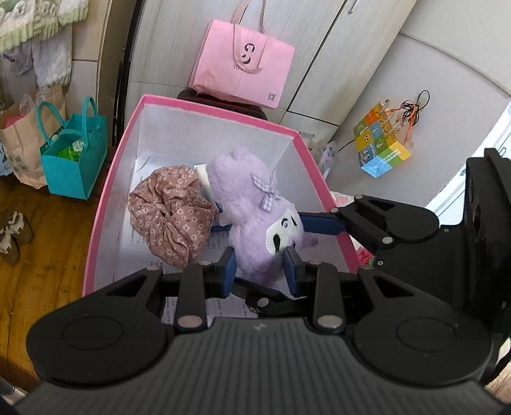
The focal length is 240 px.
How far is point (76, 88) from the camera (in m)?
0.75
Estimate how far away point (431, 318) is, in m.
0.05
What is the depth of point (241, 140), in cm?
30.0
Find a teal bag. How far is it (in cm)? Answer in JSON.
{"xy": [75, 159], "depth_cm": 61.0}
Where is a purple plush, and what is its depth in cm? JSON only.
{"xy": [255, 223], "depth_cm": 15.1}
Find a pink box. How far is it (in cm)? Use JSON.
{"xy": [108, 204], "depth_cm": 14.5}
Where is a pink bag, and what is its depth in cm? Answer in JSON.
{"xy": [242, 64], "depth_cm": 71.4}
